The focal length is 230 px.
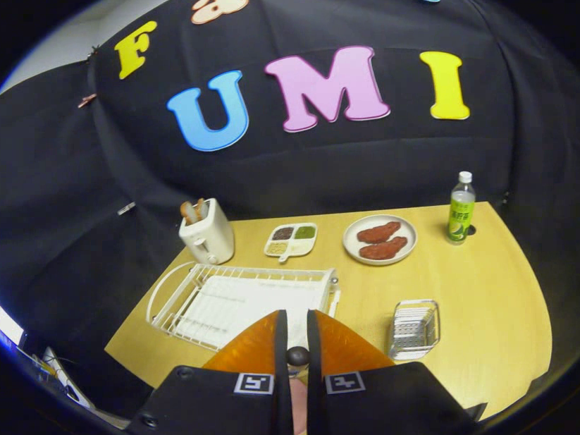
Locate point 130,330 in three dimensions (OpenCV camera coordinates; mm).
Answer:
(-486, 383, 487)

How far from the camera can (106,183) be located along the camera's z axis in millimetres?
768

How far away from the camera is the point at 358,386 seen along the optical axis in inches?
2.21

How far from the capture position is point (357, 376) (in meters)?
0.06

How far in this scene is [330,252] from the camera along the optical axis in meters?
0.62

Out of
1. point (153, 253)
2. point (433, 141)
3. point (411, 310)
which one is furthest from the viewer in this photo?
point (153, 253)

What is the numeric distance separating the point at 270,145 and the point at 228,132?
16.4cm

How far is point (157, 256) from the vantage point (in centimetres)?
98.0

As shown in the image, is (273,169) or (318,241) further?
(273,169)

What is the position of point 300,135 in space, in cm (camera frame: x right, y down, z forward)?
(3.3, -31.6, 72.7)

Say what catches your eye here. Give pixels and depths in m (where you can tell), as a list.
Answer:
- spoon (297, 357)
- white toaster (206, 234): 0.628 m
- white plate (352, 240): 0.614 m
- white wire dish rack (160, 296)
- small wire basket (414, 328)
- orange plate (251, 352): 0.087 m

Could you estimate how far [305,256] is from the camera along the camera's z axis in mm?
629

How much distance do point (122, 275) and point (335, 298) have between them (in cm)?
90.4

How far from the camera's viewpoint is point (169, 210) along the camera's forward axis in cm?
96.5

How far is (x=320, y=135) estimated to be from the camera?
28.23 inches

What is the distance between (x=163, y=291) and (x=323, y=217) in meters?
0.61

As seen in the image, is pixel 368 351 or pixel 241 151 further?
pixel 241 151

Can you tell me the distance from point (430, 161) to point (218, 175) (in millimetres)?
796
